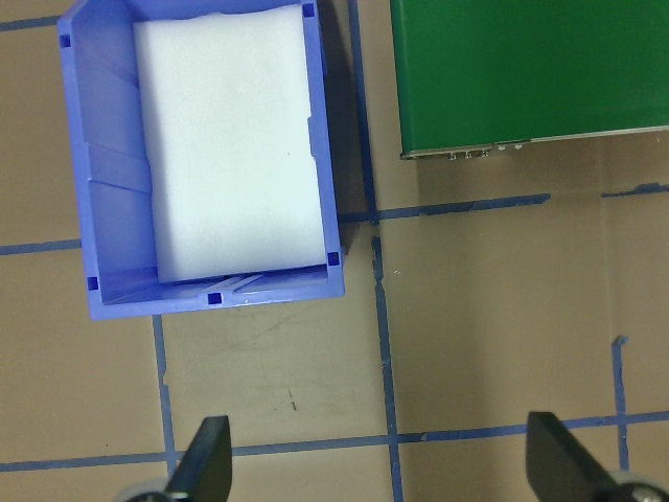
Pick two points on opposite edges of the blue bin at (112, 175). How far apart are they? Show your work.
Physical size ≈ 20.3 cm
Edge pixels: (74, 161), (327, 137)
Apparent size = √((327 − 74)² + (161 − 137)²) = 254 px
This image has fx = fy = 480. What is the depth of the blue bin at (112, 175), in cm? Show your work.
Distance = focal length × physical size ÷ apparent size = 480 × 20.3 ÷ 254 = 38.4 cm
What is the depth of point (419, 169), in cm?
50.2
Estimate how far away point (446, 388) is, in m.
0.514
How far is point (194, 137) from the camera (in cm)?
48.4
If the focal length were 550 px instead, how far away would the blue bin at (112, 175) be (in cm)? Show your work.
Distance = focal length × physical size ÷ apparent size = 550 × 20.3 ÷ 254 = 44.0 cm
